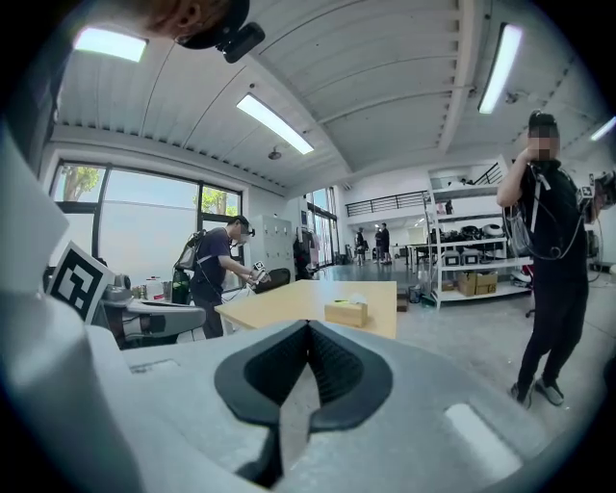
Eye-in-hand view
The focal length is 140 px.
How far is pixel [225, 314] from me, looking through this camera?
[A] 0.72 m [B] 0.37 m [C] 1.39 m
A
Depth-wise, pixel [282, 144] or pixel [361, 205]: which comes first?
[A] pixel [282, 144] [B] pixel [361, 205]
A
Measure pixel [337, 155] to pixel [225, 314], straight line.
[A] 1.24 m [B] 2.67 m
B
Which is at less depth: pixel [422, 162] or pixel [254, 301]?
[A] pixel [254, 301] [B] pixel [422, 162]
A
Tell me the distance between the camera and pixel [284, 149].
[A] 1.08 m [B] 4.40 m [C] 2.18 m
C
How much is the distance from pixel [361, 205] to pixel [284, 149]?
[A] 14.47 m [B] 7.42 m [C] 3.80 m
C
